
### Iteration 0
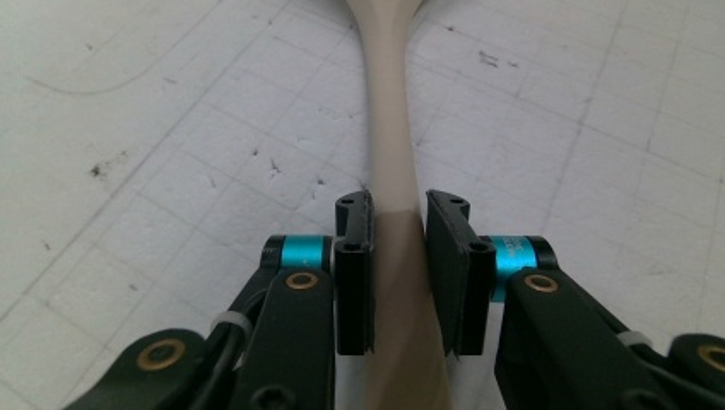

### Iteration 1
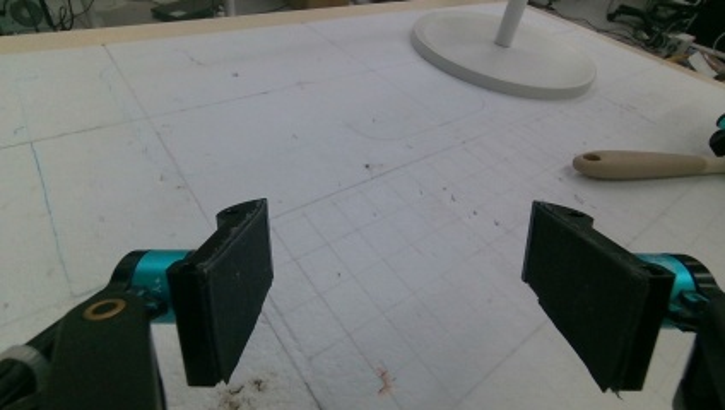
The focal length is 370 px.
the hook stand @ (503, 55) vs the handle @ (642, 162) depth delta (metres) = 0.123
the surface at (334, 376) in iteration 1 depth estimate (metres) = 0.151
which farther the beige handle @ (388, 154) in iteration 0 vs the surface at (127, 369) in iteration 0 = beige handle @ (388, 154) in iteration 0
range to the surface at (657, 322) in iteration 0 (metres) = 0.107
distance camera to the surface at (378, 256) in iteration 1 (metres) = 0.197
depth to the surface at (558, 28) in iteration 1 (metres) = 0.543
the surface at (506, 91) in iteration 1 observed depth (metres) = 0.356
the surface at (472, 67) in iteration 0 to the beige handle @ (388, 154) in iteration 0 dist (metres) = 0.063
